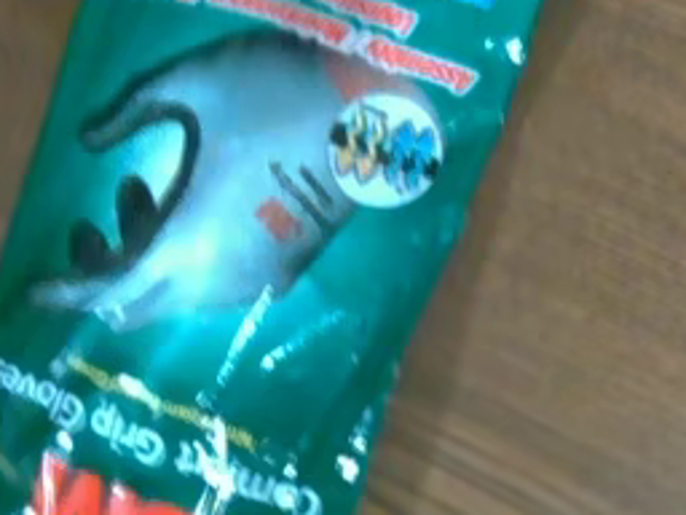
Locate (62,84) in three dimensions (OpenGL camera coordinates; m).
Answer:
(-0.086, 0.053, -0.279)

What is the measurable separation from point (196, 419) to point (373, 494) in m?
0.056

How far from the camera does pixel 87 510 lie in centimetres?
25.7

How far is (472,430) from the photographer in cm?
24.8

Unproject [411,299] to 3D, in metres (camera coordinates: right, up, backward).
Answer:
(0.019, -0.012, -0.243)

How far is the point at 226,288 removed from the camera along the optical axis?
24.8 centimetres

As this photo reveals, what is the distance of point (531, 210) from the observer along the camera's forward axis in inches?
9.79

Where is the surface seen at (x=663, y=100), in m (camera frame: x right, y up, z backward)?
(0.090, 0.044, -0.242)

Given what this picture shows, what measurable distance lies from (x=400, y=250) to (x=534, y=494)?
7.9cm

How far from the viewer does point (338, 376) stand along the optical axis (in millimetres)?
242

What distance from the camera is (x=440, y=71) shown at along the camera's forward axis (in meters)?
0.244

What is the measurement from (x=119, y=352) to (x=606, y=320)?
0.141 metres

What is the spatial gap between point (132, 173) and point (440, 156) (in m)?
0.092

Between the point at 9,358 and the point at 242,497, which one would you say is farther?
the point at 9,358

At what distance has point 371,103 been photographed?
0.810 feet

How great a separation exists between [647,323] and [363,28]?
114mm

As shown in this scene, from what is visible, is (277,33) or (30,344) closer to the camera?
(277,33)

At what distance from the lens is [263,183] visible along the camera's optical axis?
0.246 metres

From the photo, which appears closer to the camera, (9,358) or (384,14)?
(384,14)

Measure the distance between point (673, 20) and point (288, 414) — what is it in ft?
0.508

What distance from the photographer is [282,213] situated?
0.245 metres
